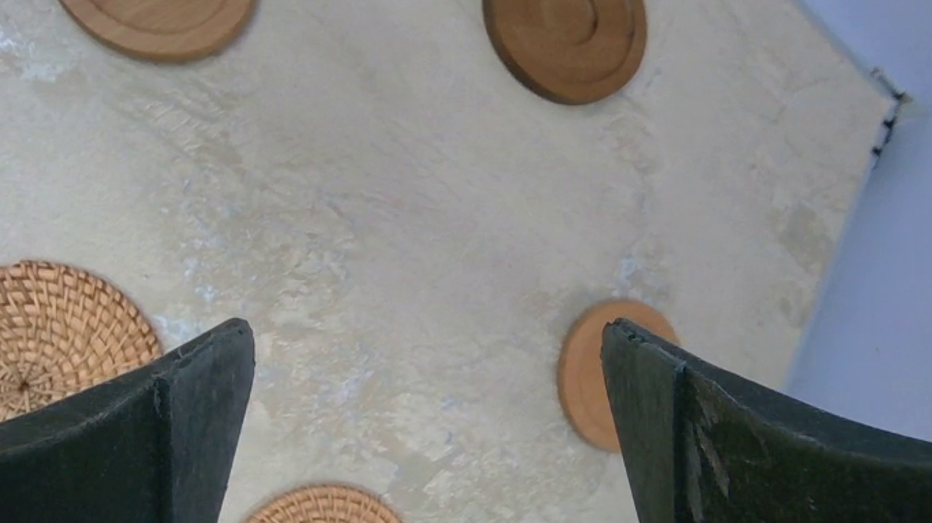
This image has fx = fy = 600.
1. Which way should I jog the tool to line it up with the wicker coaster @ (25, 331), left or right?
left
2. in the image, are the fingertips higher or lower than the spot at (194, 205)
lower
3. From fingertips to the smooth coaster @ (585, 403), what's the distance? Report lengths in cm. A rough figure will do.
22 cm
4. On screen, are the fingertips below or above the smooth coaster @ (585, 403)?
above
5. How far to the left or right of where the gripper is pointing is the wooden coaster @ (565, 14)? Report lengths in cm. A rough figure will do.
right: 8 cm
